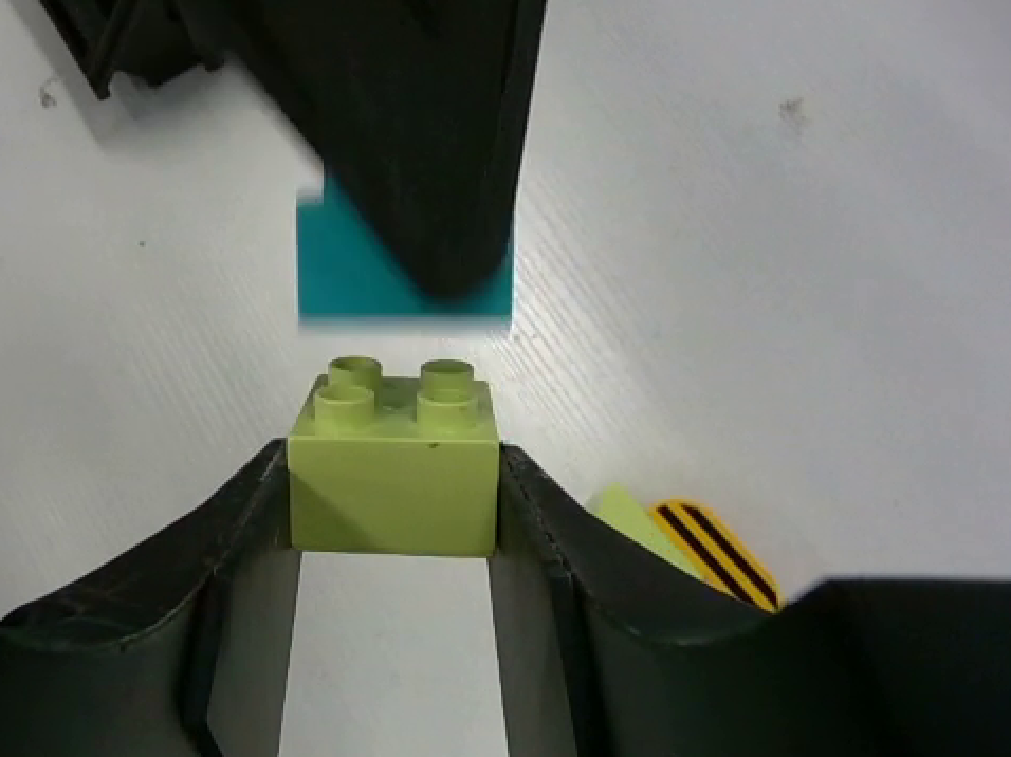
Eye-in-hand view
Can I get the width of the lime lego?
Options: 6 cm | 3 cm
3 cm
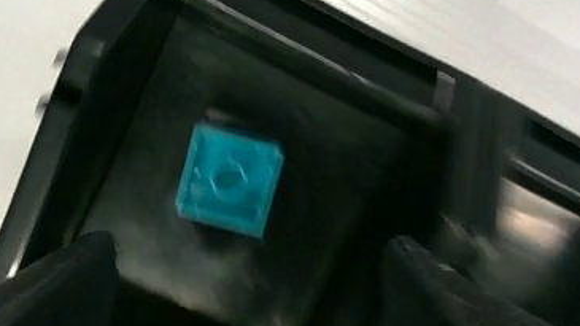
Can I get the width of the teal brick?
Options: 3 cm | 16 cm | 2 cm | 7 cm
3 cm
